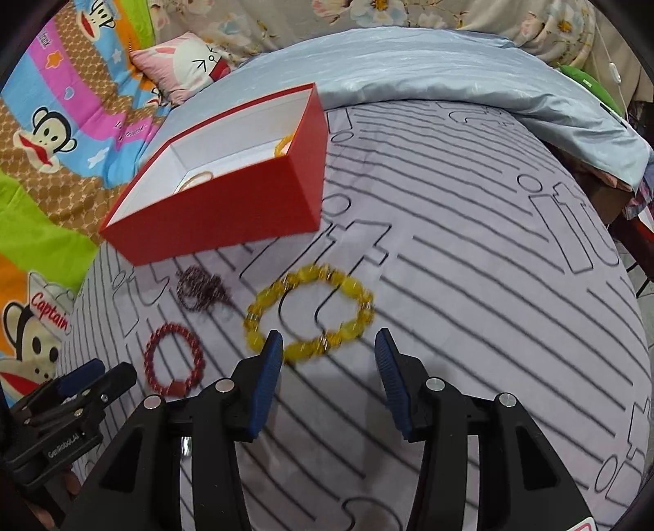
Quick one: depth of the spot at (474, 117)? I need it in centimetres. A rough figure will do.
23 cm
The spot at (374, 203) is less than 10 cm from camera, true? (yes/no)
No
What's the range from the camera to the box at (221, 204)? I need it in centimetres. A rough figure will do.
16 cm
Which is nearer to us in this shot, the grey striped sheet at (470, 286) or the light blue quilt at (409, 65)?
The grey striped sheet
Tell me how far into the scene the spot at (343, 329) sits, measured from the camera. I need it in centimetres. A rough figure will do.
14 cm
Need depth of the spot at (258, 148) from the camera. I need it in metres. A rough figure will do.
0.29 m
